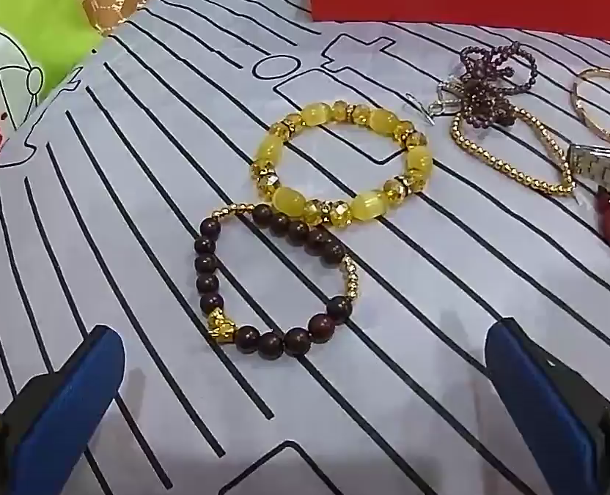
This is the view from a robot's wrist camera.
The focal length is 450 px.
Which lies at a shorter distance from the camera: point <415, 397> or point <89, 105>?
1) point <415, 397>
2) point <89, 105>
1)
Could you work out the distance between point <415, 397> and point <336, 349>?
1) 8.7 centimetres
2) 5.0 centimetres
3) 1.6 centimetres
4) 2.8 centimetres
4)
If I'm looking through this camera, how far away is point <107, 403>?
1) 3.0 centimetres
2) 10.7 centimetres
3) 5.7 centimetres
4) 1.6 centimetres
2)
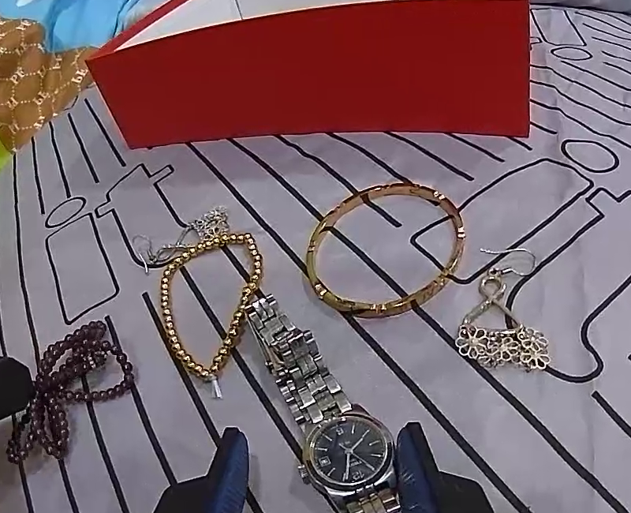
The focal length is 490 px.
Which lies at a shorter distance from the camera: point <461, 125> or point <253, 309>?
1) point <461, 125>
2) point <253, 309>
2)
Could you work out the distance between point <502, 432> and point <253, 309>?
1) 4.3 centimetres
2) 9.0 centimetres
2)
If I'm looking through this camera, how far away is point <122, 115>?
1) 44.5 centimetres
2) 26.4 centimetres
2)
